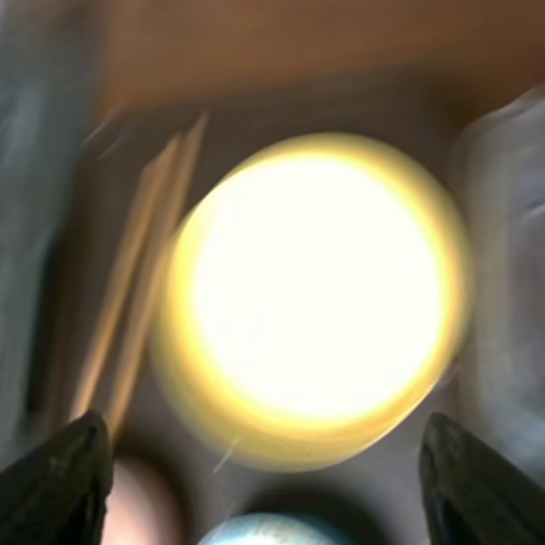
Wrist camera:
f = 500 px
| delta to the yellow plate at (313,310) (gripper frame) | Right by 33 millimeters, down by 80 millimeters, forward by 203 millimeters. |
